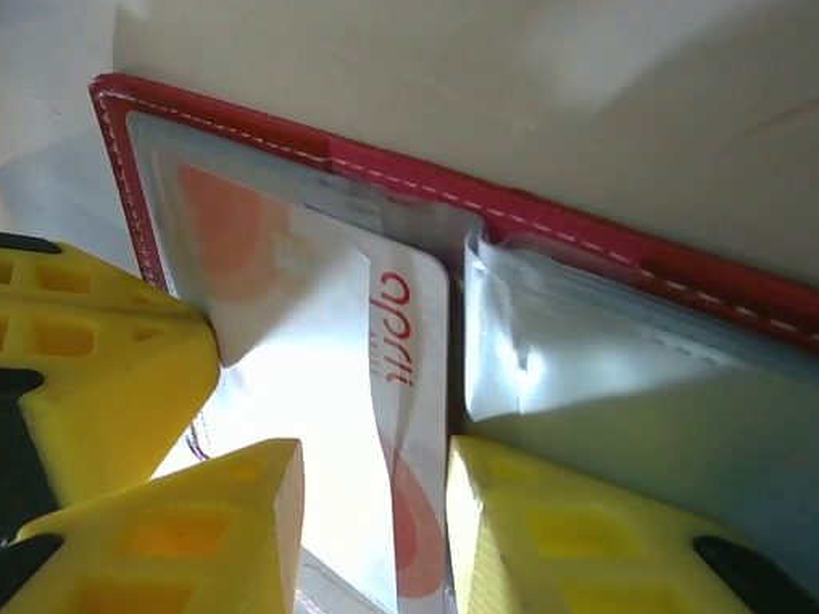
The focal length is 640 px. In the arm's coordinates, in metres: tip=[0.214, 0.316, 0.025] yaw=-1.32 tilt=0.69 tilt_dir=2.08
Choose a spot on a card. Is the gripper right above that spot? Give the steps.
Card: pixel (340, 403)
Spot straight below the gripper: (404, 437)
Error right in the image ≈ -0.013 m
Error up in the image ≈ -0.003 m
Image right, in the arm's axes = (cos(yaw), sin(yaw)) = (cos(-1.32), sin(-1.32)) = (0.248, -0.969)
Image up, in the arm's axes = (-sin(yaw), cos(yaw)) = (0.969, 0.248)
Move = error right * image right + error up * image up = -0.013 * (0.248, -0.969) + (-0.003) * (0.969, 0.248) = (-0.006, 0.012) m
Goal = tip + move = (0.214, 0.316) + (-0.006, 0.012) = (0.208, 0.328) m
Length of the move = sqrt((-0.006)^2 + 0.012^2) = 0.013 m
Lined up (within 0.02 m)? 0.013 < 0.02, so yes
